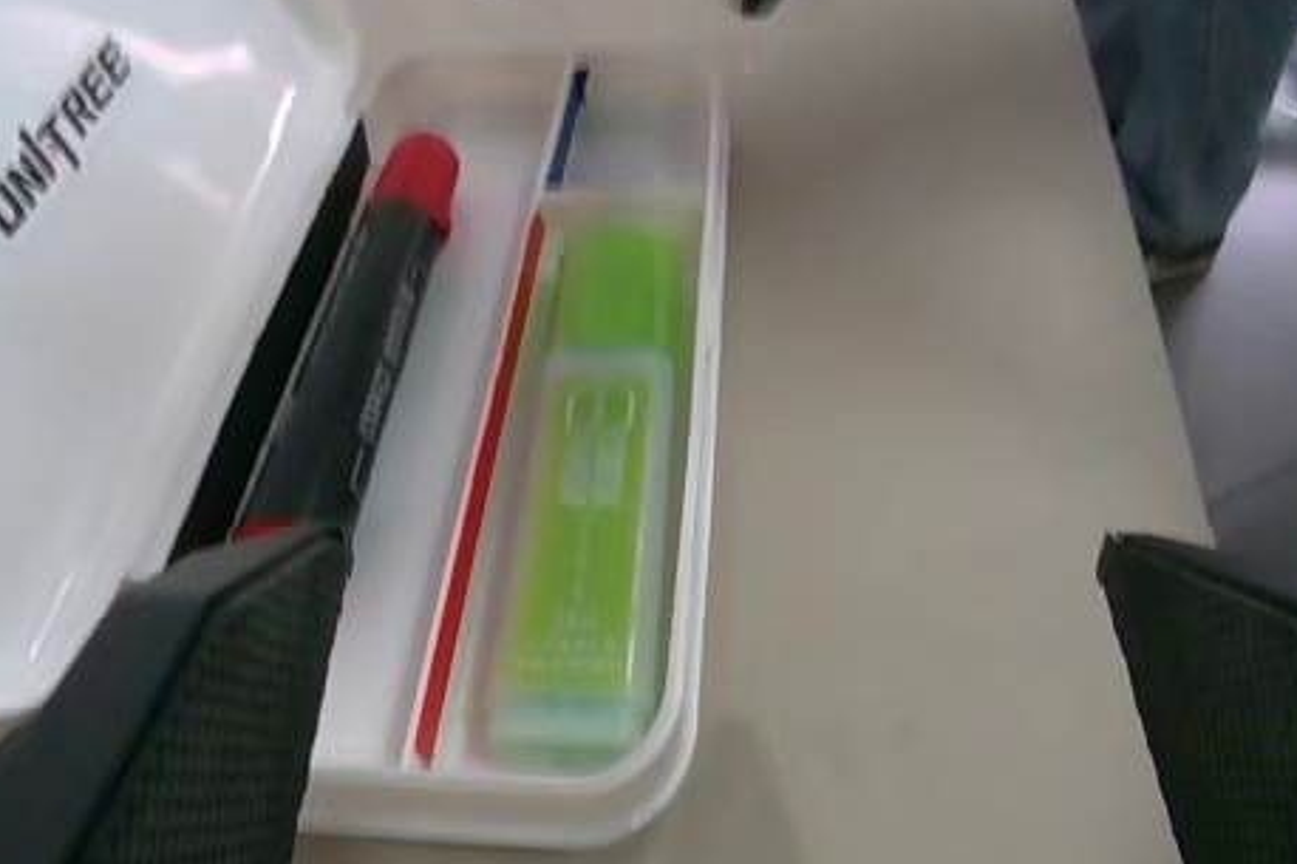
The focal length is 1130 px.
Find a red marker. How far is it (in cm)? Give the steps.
Location: (341, 378)
Edge pixels: (316, 328), (407, 358)
Apparent span = sqrt((407 - 316)**2 + (358 - 328)**2) = 96 px
Real span ~ 1.9 cm
Distance = focal length * real span / apparent span = 1130 * 1.9 / 96 = 22.4 cm
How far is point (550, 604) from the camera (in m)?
0.182
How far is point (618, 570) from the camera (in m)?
0.186
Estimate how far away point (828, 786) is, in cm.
16.7
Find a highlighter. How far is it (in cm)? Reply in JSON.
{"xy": [590, 482], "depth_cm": 19.6}
